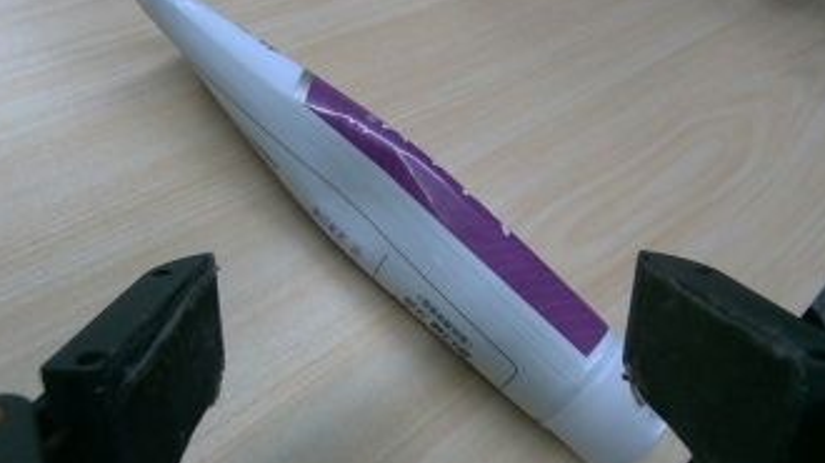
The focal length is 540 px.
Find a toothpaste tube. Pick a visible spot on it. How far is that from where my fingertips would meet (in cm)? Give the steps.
Where the fingertips would meet: pixel (428, 279), depth: about 11.4 cm
Toothpaste tube: pixel (396, 211), depth: about 14.1 cm
Ahead = object depth - fingertip depth = 14.1 - 11.4 = 2.7 cm
Right of the fingertips: about -0.6 cm
Down from the fingertips: about -1.6 cm
Distance = sqrt(ahead^2 + right^2 + down^2) = sqrt(2.7^2 + (-0.6)^2 + (-1.6)^2) = 3.2 cm
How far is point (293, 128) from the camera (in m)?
0.148
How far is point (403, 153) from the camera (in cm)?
14.1
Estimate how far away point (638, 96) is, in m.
0.237
